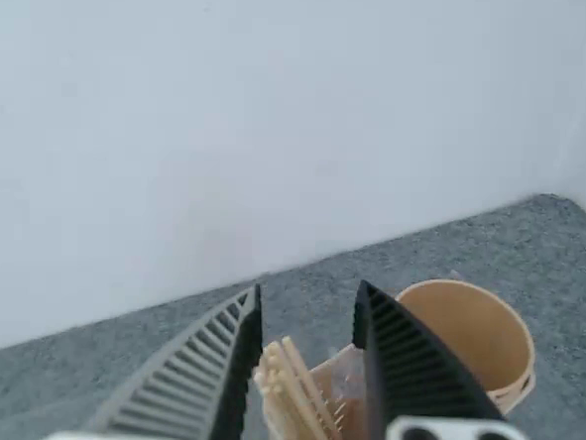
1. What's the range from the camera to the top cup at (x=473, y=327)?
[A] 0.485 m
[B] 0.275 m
B
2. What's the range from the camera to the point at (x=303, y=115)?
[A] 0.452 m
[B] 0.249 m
A
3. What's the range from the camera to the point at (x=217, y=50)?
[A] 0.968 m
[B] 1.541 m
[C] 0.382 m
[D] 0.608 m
C
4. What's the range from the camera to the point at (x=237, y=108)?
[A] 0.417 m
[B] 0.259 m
A
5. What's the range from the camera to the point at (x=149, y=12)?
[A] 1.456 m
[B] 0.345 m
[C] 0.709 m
B
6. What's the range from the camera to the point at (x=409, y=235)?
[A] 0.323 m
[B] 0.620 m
B
